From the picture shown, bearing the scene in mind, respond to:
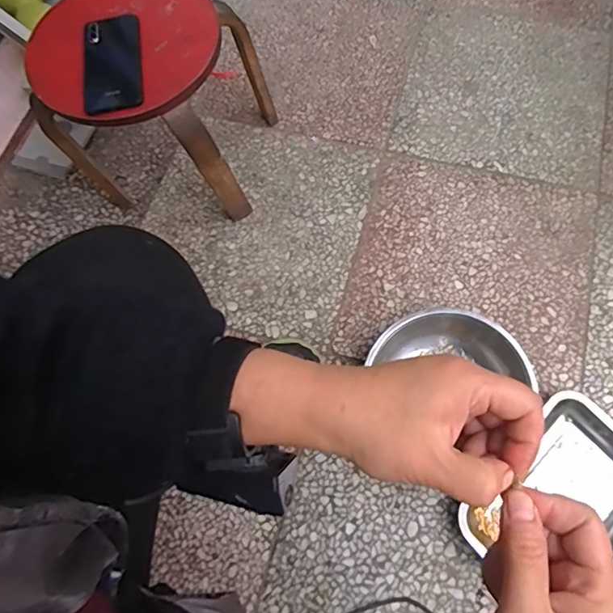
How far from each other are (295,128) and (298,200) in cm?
16.2

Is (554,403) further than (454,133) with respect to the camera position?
No

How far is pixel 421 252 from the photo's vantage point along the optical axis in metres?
0.844

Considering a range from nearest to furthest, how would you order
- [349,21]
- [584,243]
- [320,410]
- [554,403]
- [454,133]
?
[320,410]
[554,403]
[584,243]
[454,133]
[349,21]

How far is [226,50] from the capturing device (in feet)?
3.332

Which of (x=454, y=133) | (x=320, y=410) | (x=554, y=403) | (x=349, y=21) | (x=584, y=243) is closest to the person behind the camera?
(x=320, y=410)

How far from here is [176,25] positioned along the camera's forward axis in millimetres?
683

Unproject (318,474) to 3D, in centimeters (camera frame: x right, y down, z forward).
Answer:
(2.2, 24.7, 77.4)

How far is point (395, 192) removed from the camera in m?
0.887

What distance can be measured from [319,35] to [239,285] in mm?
597

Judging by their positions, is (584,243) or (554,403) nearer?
(554,403)

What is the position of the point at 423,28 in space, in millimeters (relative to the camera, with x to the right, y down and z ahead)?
(255, -607, 995)

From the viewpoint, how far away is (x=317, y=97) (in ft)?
3.203

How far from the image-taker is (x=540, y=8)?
974 mm

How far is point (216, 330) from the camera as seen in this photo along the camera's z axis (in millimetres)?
292

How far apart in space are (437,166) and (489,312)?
0.976ft

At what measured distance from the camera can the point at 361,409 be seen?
259 mm

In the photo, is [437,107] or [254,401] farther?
[437,107]

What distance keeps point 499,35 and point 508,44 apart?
3.4cm

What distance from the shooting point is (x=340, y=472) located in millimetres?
770

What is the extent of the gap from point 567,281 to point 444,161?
1.023 feet

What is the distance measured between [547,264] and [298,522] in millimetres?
568

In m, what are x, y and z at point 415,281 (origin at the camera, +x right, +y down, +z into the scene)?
(0.189, -0.043, 0.830)
